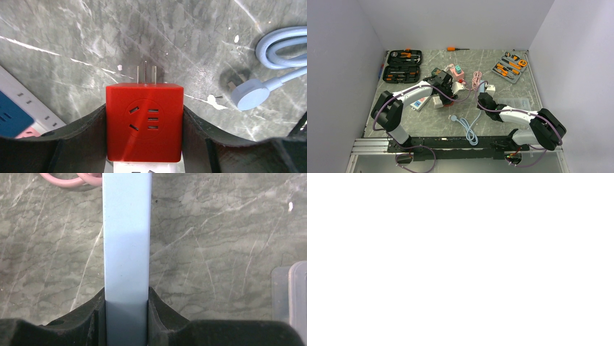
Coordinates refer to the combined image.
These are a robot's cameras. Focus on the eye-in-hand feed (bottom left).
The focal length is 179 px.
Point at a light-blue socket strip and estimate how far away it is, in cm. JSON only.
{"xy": [127, 231], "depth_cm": 10.7}
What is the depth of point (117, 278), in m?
0.11
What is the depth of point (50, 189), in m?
0.20
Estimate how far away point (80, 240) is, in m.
0.19
